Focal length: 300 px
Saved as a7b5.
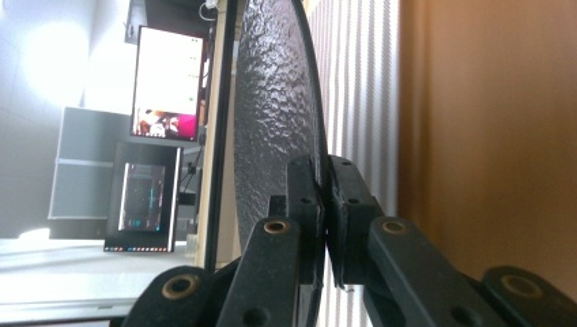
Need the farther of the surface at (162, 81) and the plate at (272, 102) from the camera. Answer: The surface at (162, 81).
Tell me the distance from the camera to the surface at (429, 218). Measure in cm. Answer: Around 18 cm.
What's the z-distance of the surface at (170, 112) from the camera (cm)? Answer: Around 167 cm.
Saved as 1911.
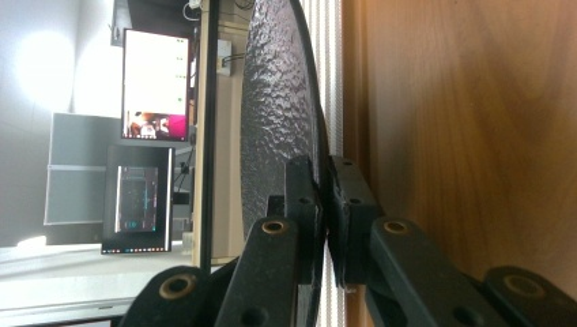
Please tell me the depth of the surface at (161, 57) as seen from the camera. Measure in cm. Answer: Around 170 cm.
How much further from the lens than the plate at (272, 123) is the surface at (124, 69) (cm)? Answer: Around 145 cm.
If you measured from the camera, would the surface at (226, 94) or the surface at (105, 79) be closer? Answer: The surface at (226, 94).
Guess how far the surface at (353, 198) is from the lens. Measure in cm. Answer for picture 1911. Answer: Around 8 cm.
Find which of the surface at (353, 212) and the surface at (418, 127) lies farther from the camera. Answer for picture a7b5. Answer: The surface at (418, 127).
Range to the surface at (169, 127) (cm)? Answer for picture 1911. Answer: Around 170 cm.
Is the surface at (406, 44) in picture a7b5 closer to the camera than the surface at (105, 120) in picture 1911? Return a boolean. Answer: True
